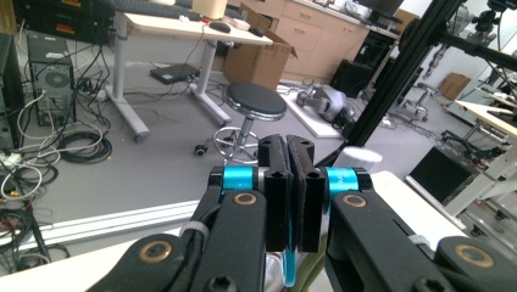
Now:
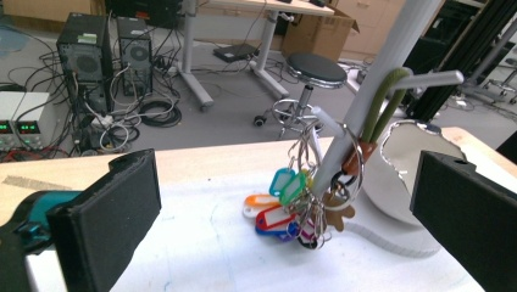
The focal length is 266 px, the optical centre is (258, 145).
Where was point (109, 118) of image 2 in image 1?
[15, 157]
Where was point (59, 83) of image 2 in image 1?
out of view
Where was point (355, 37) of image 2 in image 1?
[293, 61]
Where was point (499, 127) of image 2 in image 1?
[416, 143]
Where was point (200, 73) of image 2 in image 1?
[135, 97]
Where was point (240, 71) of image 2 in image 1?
[180, 94]
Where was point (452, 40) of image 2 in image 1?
[377, 66]
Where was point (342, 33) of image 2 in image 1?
[281, 58]
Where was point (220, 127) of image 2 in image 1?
[157, 159]
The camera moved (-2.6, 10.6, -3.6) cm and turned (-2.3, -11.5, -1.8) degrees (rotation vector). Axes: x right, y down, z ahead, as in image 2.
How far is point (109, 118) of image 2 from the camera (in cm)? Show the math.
In image 1: (15, 157)
Lens distortion: small
Without the rotation = (15, 157) rotated by (2.3, 11.5, 1.8) degrees = (99, 140)
Shift in y = 140 − 118 = 22 px
Pixels from centre = 140 − 145 = -5 px
Depth = (focal length × move down − pixels from centre × move ahead) ÷ shift = (266 × 10.6 − (-5) × (-3.6)) ÷ 22 = (2819.6 − 18) ÷ 22 = 2801.6 ÷ 22 = 127.3 cm
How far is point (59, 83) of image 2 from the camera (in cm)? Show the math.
In image 1: out of view, so can't triangulate
Estimated depth ≈ 146.5 cm
